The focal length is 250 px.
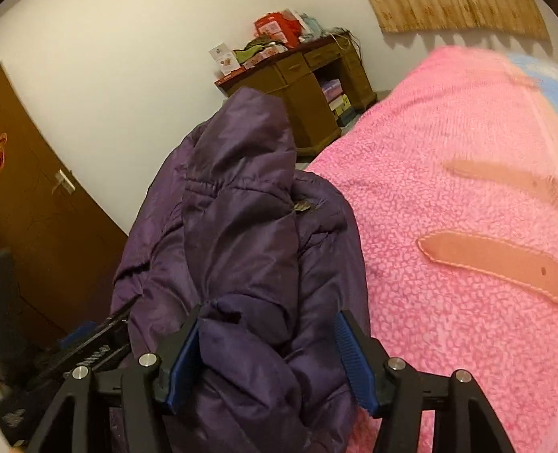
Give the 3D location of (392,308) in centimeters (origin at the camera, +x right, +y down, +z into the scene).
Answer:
(8.0, 5.6, 15.5)

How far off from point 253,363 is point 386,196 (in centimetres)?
21.6

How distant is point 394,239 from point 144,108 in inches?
63.09

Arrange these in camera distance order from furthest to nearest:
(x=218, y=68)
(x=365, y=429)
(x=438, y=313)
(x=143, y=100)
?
(x=218, y=68), (x=143, y=100), (x=438, y=313), (x=365, y=429)

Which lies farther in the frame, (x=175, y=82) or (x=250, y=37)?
(x=250, y=37)

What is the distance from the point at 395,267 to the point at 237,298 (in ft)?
0.421

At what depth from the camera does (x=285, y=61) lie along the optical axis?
126.3 cm

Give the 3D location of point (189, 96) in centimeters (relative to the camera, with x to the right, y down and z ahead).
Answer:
(-58.8, -88.8, 144.5)

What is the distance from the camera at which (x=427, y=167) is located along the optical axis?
9.71 inches

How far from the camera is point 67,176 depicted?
0.938 m

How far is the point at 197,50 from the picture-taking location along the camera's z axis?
1.382 metres

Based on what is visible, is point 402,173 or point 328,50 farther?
point 328,50

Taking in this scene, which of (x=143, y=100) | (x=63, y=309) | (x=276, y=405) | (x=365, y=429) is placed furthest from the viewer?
(x=143, y=100)

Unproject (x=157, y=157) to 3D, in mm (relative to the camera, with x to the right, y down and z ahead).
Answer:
(-752, -444, 1396)

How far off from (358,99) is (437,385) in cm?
215.3

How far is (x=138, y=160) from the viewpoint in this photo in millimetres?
1313

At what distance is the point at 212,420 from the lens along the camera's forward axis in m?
0.072

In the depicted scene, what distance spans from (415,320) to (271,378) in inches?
4.36

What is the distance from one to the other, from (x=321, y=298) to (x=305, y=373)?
0.042 meters

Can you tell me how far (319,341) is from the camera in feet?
0.382

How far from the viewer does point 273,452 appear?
6.8 cm

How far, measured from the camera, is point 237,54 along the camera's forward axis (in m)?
1.417

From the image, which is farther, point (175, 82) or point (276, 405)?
point (175, 82)
